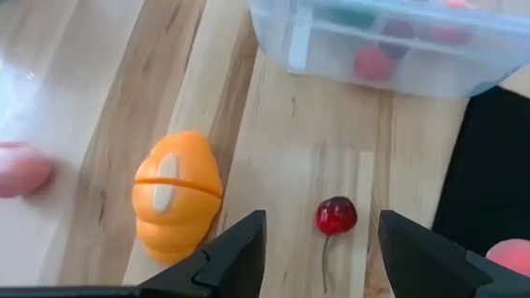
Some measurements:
[request] 2 inches forward along the gripper axis — would that still leave it short of the orange toy vegetable seen at (178, 189)? True or false?
[reply] false
[request] teleop check: sideways distance from claw to the orange toy vegetable seen at (178, 189)? Report lengths in inches. Count right as positive.
[reply] -2.8
